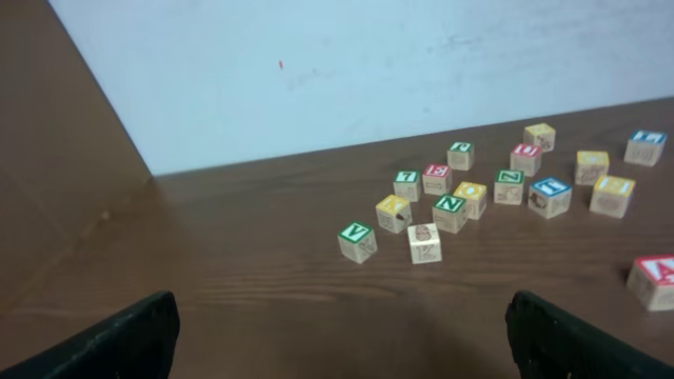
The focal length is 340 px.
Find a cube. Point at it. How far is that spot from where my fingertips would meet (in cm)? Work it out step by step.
Where the fingertips would meet: pixel (335, 310), depth ≈ 9.5 cm
Cube: pixel (612, 193), depth ≈ 34.5 cm
Ahead = object depth − fingertip depth = 34.5 − 9.5 = 25.0 cm
Right of the fingertips ≈ 28.0 cm
Down from the fingertips ≈ -3.0 cm
Total distance = √(ahead² + right² + down²) = √(25.0² + 28.0² + (-3.0)²) = 37.7 cm
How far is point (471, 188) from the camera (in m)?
0.401
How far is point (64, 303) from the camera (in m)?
0.438
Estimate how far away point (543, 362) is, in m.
0.076
